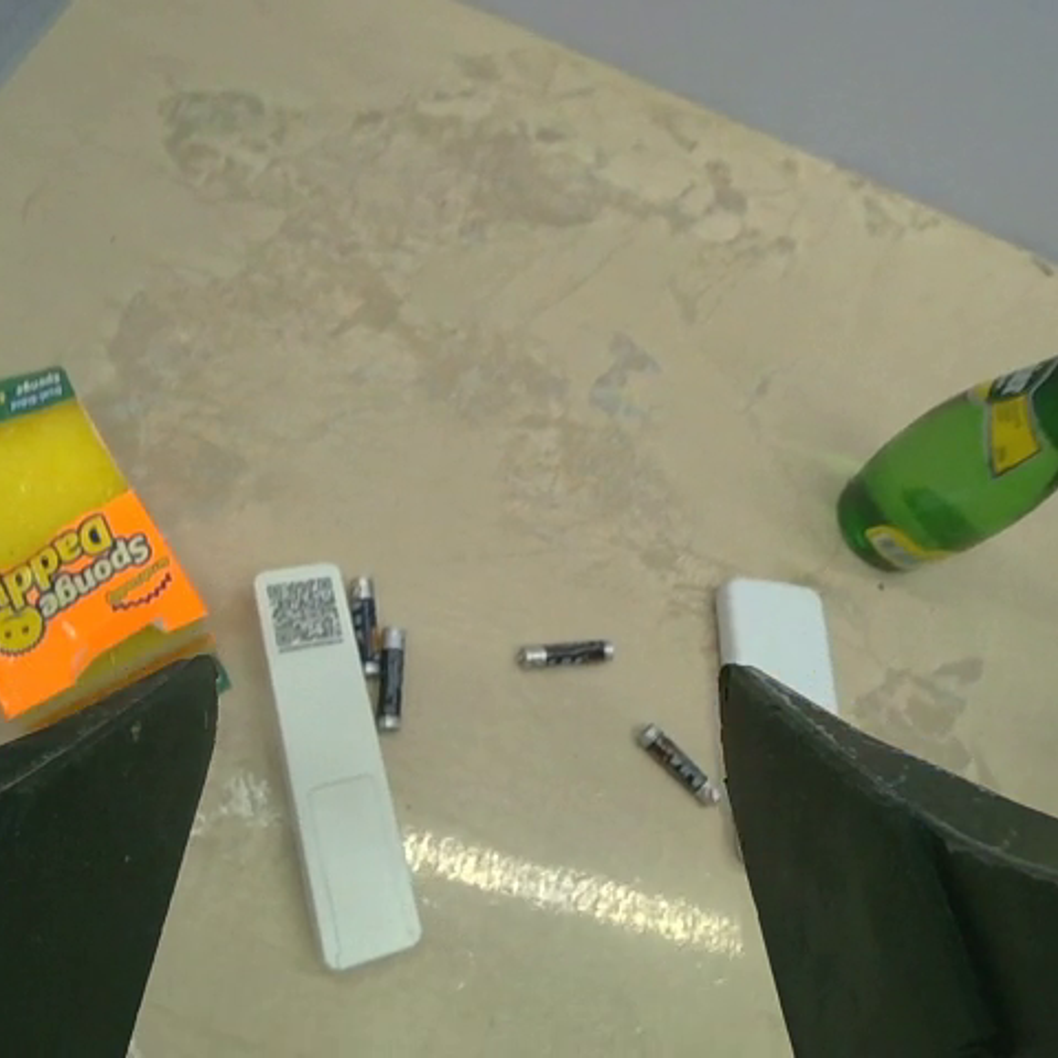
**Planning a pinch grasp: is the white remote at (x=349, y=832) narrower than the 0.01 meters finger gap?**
no

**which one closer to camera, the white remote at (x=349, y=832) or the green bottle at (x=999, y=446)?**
the white remote

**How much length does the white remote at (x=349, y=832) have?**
0.147 meters

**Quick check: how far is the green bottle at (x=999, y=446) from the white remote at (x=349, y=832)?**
0.317 meters

